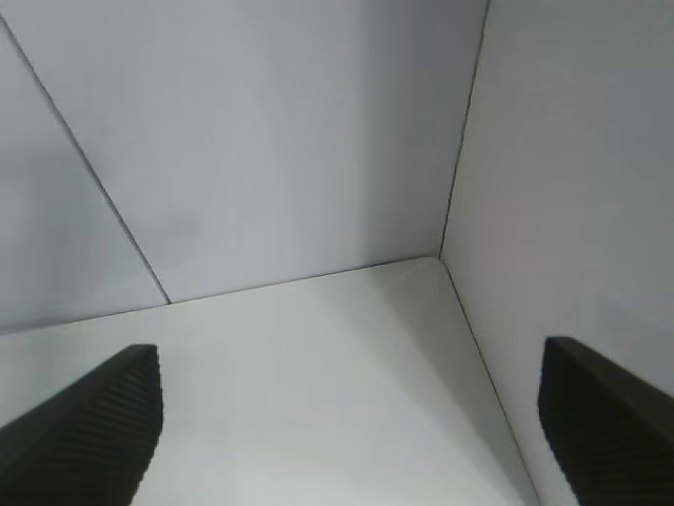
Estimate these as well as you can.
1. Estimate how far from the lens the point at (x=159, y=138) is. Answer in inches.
The point at (x=159, y=138) sits about 14.6 inches away.
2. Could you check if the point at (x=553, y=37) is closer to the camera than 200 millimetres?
no
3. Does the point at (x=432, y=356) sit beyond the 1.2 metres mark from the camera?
no
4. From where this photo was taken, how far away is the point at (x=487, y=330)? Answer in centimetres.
Approximately 46.3 centimetres.
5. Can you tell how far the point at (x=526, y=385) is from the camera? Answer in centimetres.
40.2 centimetres.
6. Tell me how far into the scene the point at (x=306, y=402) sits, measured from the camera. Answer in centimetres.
That's 46.1 centimetres.
